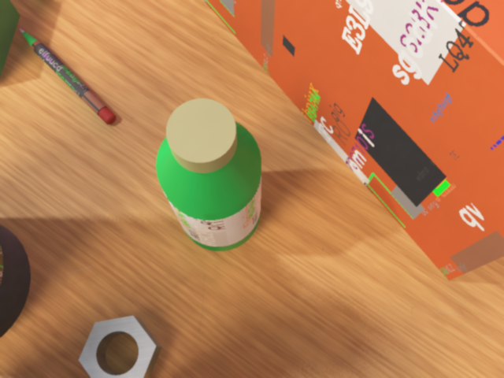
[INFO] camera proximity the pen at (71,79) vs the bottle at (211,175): the bottle
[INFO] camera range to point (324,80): 31.5 cm
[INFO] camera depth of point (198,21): 40.3 cm
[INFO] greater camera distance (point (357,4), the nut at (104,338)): the nut at (104,338)
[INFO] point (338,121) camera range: 33.5 cm
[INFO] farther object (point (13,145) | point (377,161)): point (13,145)
